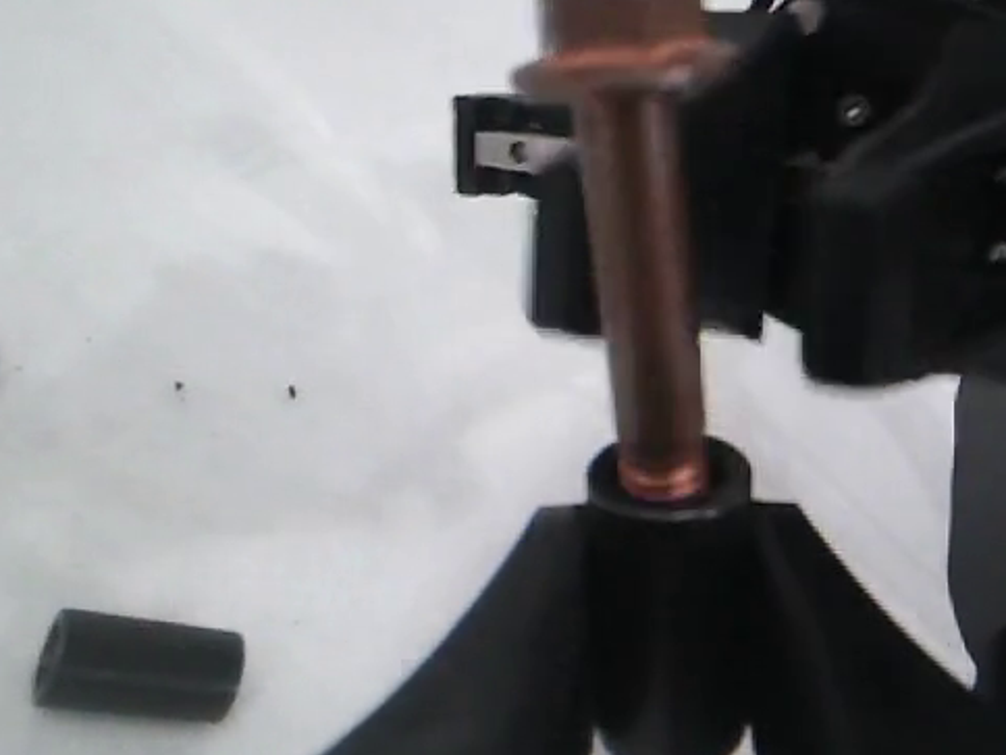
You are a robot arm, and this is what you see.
Operator: What does the spare black sleeve measure across in centimeters? Answer in a sentence.
Robot: For the spare black sleeve, the width is 1.8 centimetres.
Operator: Which is closer to the camera if you compare the spare black sleeve and the bolt? Answer in a sentence.
Robot: In the comparison between the spare black sleeve and the bolt, the closer to the camera is the bolt.
